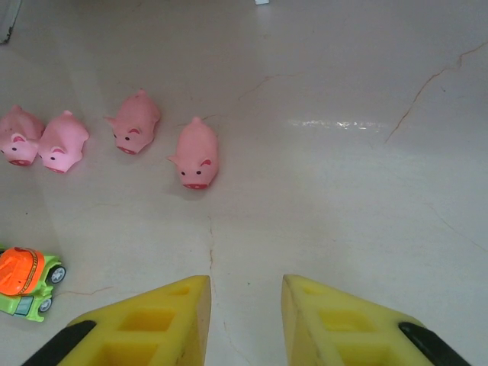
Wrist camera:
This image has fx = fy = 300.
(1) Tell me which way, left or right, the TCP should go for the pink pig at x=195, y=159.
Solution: Left
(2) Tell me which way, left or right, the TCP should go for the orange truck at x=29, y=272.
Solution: Left
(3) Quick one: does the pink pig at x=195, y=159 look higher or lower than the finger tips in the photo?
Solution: Higher
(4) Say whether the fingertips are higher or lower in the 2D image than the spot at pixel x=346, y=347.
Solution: Higher
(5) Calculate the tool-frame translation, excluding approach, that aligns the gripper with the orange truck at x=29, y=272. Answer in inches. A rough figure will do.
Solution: 6 inches to the left, 3 inches down
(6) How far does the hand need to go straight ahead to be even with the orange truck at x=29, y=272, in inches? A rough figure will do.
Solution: Approximately 3 inches
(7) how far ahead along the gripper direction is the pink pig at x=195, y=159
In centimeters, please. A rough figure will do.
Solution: Approximately 12 centimeters
